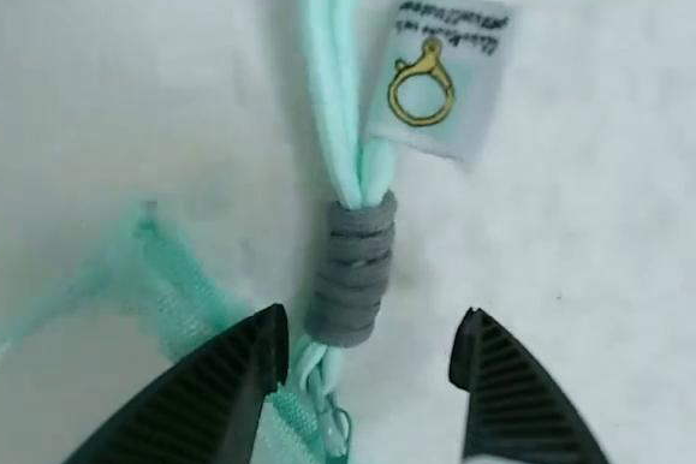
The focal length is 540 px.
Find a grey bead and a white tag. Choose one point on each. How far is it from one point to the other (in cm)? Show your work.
Grey bead: at (354, 268), depth ≈ 14.2 cm
White tag: at (438, 77), depth ≈ 12.8 cm
Offset across the image ≈ 5.0 cm
Depth offset = 14.2 - 12.8 = 1.4 cm
Total distance = √(offset across the image² + depth offset²) = √(5.0² + 1.4²) = 5.2 cm
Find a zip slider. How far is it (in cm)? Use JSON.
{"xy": [335, 433], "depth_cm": 16.0}
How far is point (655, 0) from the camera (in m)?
0.126
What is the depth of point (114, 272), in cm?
15.0
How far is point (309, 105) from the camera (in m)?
0.135
